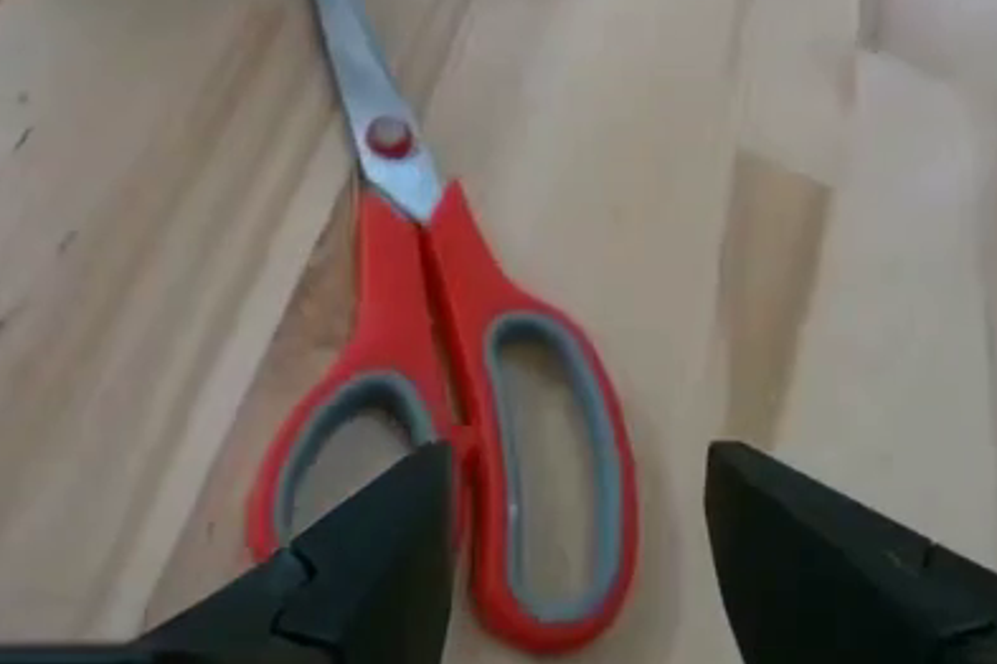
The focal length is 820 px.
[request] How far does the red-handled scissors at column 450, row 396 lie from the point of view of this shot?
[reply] 175 mm
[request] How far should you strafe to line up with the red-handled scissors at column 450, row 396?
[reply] Left: 25 mm
